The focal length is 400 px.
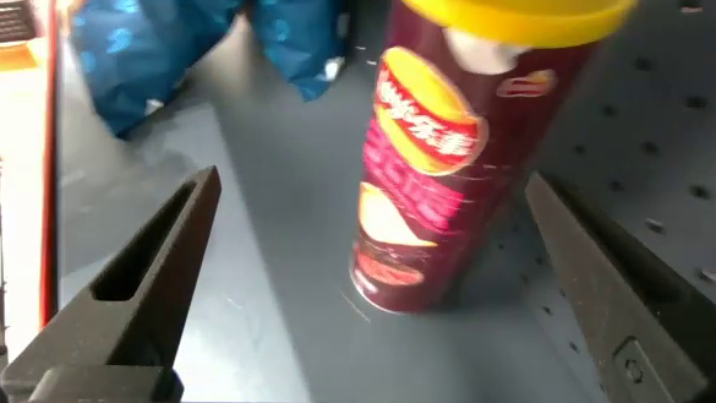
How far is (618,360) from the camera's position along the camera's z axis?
0.272 ft

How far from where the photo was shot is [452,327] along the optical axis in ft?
0.851

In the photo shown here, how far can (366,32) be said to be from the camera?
1.150 feet

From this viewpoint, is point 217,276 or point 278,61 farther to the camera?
point 278,61

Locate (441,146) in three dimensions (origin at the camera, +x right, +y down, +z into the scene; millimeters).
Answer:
(29, -19, 141)

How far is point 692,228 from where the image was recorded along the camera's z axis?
16.0 centimetres

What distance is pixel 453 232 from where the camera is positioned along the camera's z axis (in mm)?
176

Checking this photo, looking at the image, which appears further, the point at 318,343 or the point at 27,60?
the point at 27,60

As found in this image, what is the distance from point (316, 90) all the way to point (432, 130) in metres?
0.283

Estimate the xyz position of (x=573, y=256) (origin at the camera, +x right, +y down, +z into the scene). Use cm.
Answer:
(5.3, 1.4, 9.9)

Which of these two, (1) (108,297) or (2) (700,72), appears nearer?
(1) (108,297)

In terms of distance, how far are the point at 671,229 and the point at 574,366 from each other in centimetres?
11.2

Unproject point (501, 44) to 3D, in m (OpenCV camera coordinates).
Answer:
(0.038, -0.041, 0.105)

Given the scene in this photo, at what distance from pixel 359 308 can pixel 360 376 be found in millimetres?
43

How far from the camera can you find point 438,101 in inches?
5.02

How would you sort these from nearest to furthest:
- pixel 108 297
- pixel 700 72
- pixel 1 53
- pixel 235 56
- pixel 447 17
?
1. pixel 108 297
2. pixel 447 17
3. pixel 700 72
4. pixel 235 56
5. pixel 1 53

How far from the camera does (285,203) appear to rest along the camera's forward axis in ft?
1.032

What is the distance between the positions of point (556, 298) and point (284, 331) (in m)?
0.167

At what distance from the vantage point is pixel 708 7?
13.3 centimetres

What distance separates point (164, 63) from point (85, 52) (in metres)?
0.066

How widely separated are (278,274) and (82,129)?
22.9cm

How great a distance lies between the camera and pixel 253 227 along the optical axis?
0.300 metres

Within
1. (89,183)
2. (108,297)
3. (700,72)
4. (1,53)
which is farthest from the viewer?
(1,53)
